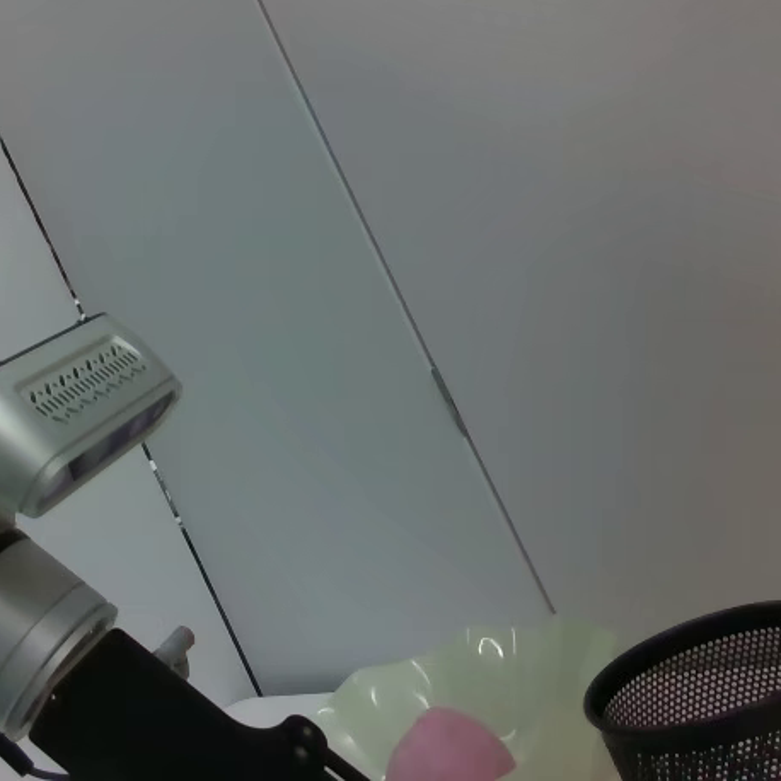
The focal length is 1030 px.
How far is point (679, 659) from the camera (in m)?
0.353
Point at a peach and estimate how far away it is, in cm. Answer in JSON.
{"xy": [452, 752], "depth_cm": 50.5}
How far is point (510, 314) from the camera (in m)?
0.589
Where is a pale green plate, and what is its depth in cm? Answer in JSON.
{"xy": [543, 662], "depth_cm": 58.9}
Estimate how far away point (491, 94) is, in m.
0.548
